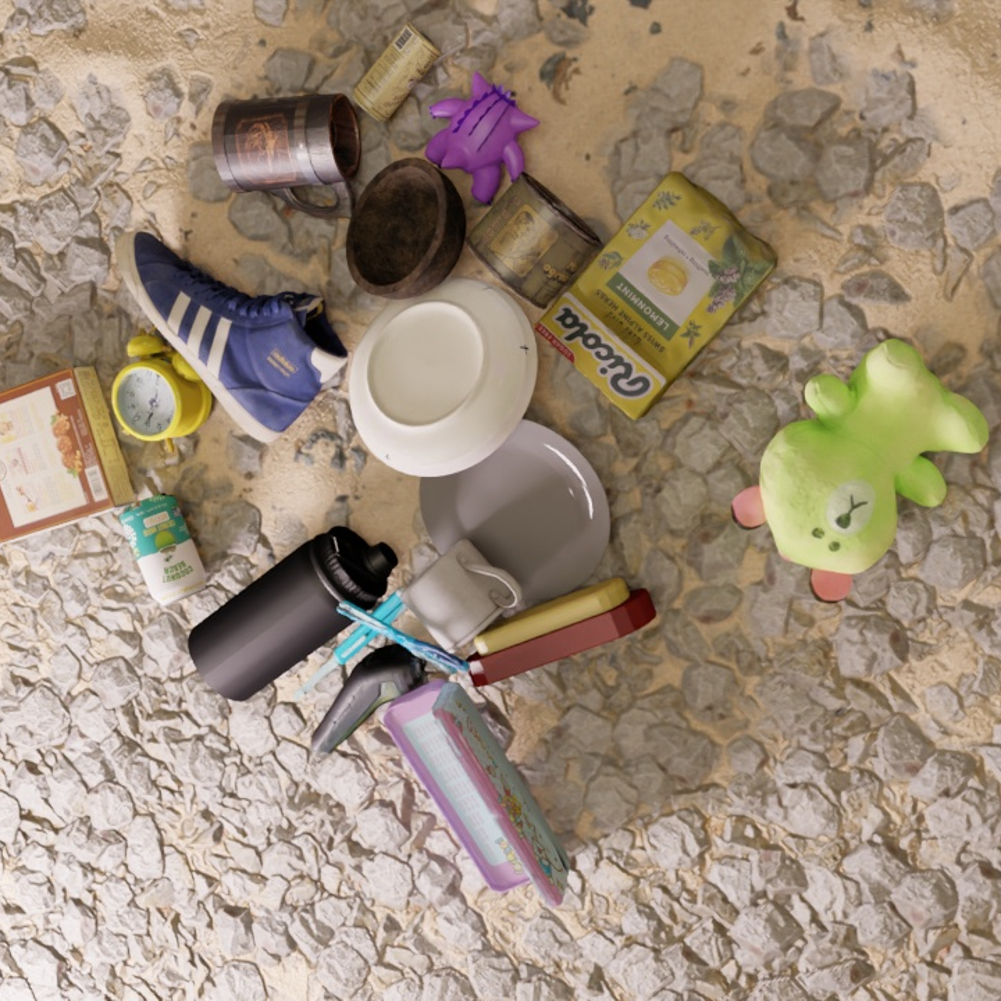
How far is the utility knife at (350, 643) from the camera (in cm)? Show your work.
Edge pixels: (295, 700), (401, 597)
Physical size across the view: about 14.0 cm
Apparent size = sqrt((401 - 295)^2 + (700 - 597)^2) = 148 px
Focal length: about 1280 px
Distance from the camera = focal length * physical size / apparent size = 1280 * 14.0 / 148 = 121.1 cm
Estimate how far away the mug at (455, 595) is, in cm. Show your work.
Edge pixels: (431, 639), (513, 576)
Physical size across the view: about 9.0 cm
Apparent size = sqrt((513 - 431)^2 + (639 - 576)^2) = 103 px
Distance from the camera = focal length * physical size / apparent size = 1280 * 9.0 / 103 = 111.8 cm
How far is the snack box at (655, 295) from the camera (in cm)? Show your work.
Edge pixels: (731, 211), (583, 375)
Physical size across the view: about 18.4 cm
Apparent size = sqrt((731 - 583)^2 + (375 - 211)^2) = 221 px
Distance from the camera = focal length * physical size / apparent size = 1280 * 18.4 / 221 = 106.6 cm
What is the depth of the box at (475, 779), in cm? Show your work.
Edge pixels: (413, 689), (552, 906)
Physical size across the view: about 22.8 cm
Apparent size = sqrt((552 - 413)^2 + (906 - 689)^2) = 258 px
Distance from the camera = focal length * physical size / apparent size = 1280 * 22.8 / 258 = 113.1 cm
